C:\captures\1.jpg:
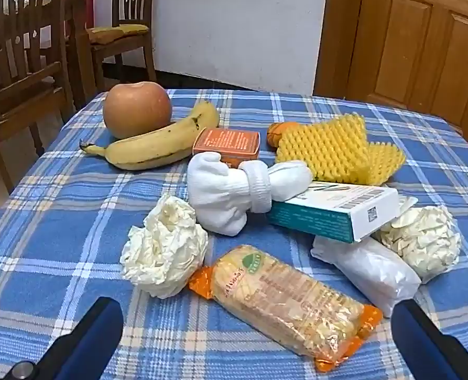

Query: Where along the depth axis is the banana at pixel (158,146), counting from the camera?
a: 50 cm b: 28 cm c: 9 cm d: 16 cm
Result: b
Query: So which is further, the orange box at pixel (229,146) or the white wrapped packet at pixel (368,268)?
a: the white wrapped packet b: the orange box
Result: b
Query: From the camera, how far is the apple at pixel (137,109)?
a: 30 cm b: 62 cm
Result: a
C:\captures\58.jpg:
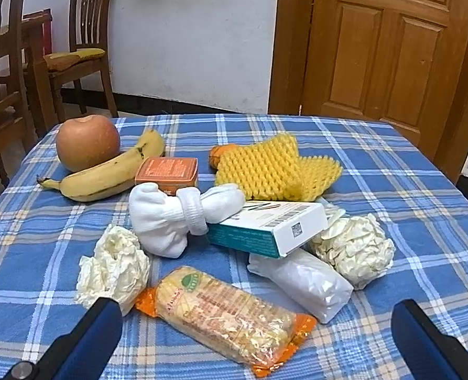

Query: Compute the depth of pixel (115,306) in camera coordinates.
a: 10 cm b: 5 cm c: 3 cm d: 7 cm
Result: a
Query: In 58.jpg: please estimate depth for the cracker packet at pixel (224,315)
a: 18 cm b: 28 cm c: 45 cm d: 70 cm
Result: a
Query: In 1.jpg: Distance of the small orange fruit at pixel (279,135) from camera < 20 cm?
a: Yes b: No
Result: b
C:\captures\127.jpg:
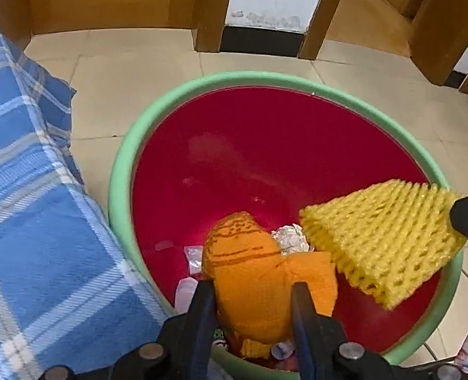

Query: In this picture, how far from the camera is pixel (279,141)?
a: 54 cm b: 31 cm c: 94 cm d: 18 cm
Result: b
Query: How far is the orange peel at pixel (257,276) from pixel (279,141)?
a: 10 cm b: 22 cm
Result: b
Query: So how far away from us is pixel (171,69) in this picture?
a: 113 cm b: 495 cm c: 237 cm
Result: a
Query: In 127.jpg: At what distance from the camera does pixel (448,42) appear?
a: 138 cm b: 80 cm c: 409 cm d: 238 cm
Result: a
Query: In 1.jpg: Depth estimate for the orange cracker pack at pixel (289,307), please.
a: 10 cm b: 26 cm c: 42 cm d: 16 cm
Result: d
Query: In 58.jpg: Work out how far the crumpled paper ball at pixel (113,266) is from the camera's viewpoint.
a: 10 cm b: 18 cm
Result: b
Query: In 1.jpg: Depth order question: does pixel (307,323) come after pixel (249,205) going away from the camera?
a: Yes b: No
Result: b
